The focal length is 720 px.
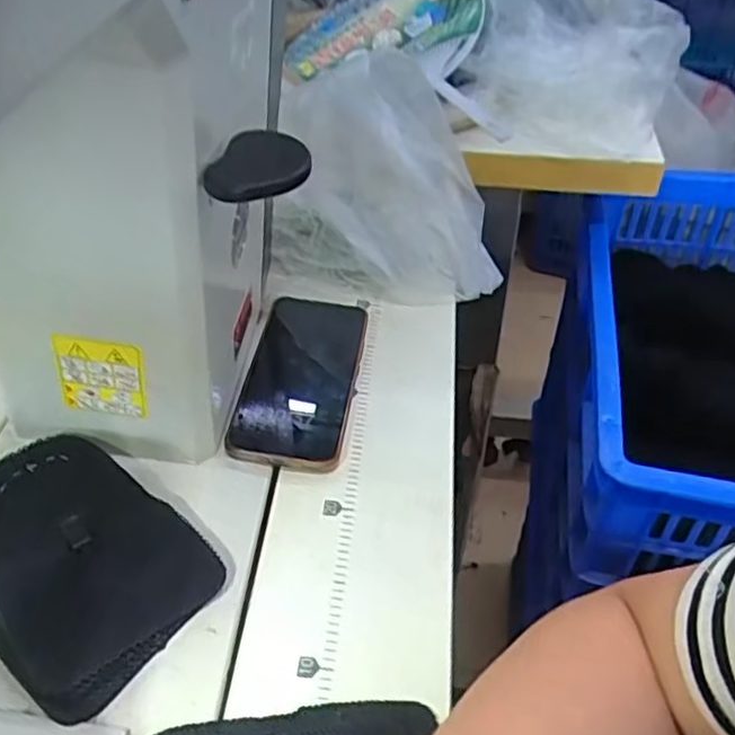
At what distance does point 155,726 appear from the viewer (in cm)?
34.8

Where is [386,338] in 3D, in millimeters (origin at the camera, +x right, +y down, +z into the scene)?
(14, -22, 560)

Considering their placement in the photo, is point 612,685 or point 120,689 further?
point 120,689

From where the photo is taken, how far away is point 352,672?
1.232 feet

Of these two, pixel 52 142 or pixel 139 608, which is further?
pixel 139 608

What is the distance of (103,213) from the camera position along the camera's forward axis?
33.1cm

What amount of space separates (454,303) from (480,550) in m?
0.794

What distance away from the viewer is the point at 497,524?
1.331 meters

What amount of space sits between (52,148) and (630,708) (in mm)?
331

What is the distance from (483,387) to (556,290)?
0.796 metres

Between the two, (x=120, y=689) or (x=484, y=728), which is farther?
(x=120, y=689)

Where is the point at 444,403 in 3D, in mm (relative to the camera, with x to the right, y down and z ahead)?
(56, 26, 522)

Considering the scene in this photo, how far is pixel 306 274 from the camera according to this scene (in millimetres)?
602

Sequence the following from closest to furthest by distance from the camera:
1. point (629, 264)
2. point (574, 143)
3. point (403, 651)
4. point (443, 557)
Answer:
point (403, 651), point (443, 557), point (574, 143), point (629, 264)

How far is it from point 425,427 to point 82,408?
8.78 inches

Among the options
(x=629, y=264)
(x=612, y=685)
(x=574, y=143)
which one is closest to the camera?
(x=612, y=685)

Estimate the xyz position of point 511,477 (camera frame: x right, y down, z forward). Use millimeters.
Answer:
(281, 215, 1410)

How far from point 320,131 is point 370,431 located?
0.252 meters

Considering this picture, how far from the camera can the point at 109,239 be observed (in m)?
0.340

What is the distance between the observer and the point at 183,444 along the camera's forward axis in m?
0.445

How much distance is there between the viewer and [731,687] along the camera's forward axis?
259 millimetres

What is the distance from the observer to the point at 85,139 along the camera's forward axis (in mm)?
304

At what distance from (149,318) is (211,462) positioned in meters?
0.125
